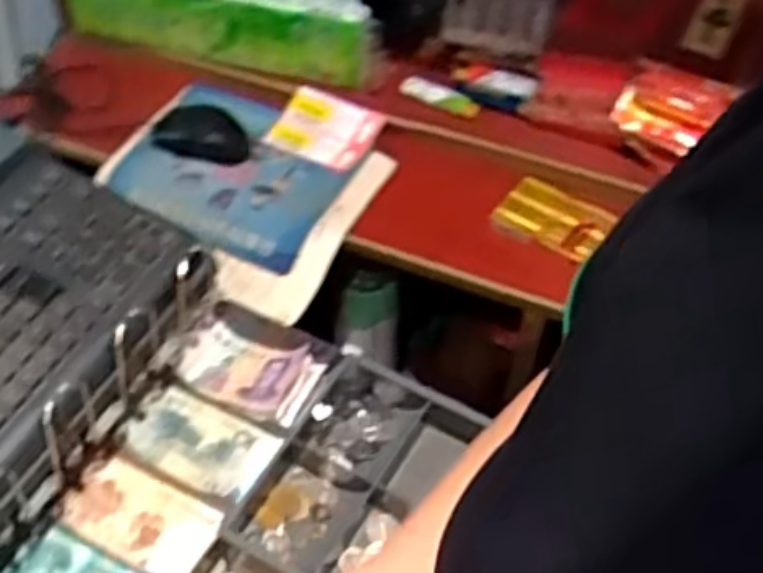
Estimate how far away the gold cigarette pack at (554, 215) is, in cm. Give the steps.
Edges: (504, 195), (601, 242)
True size ≈ 9.5 cm
Size in the image = √((601 − 504)² + (242 − 195)²) = 108 px
Focal length ≈ 930 px
Distance from the camera = focal length × true size ÷ size in the image = 930 × 9.5 ÷ 108 = 81.8 cm
